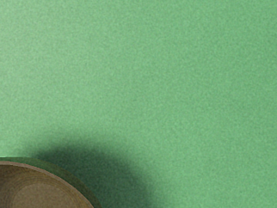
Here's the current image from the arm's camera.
Q1. Looking at this photo, what's the depth of the spot at pixel (94, 63)? A rough figure will do.
A1. 293 millimeters

Q2. distance camera the spot at pixel (15, 89)
A rough figure will do.
A2. 311 millimeters

Q3. In this picture, how far from the camera is the spot at pixel (102, 182)? A rough figure will do.
A3. 324 millimeters

Q4. From this vantage point, how far off is the spot at pixel (192, 152)? A rough figure will do.
A4. 301 millimeters

Q5. Depth comparison between the spot at pixel (44, 156) and the spot at pixel (215, 37): which is farther?
A5. The spot at pixel (44, 156)

